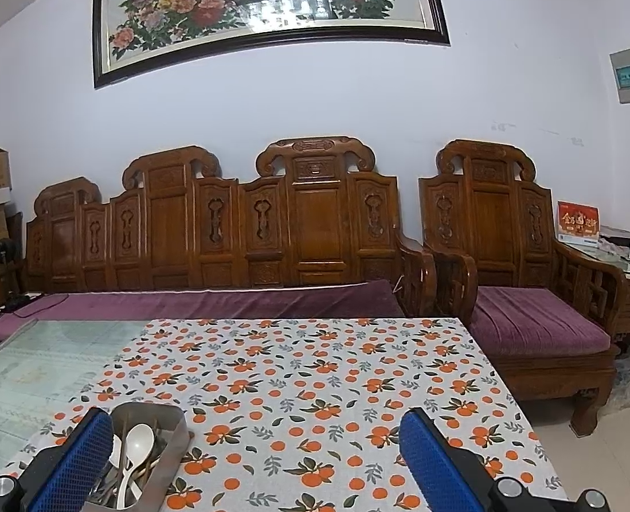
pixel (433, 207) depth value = 1.516 metres
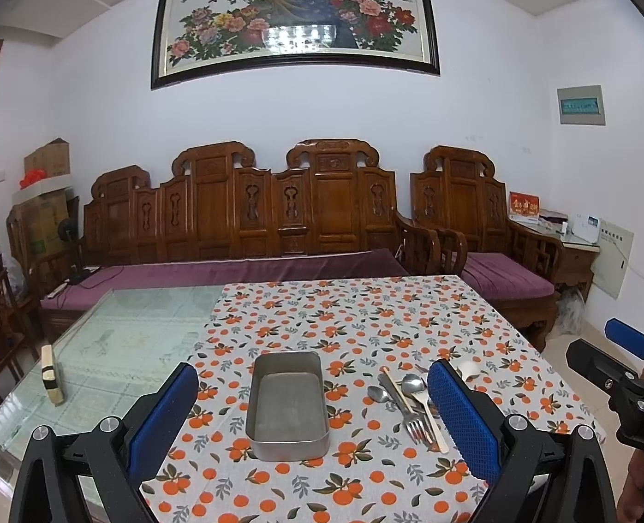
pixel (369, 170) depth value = 1.564 metres
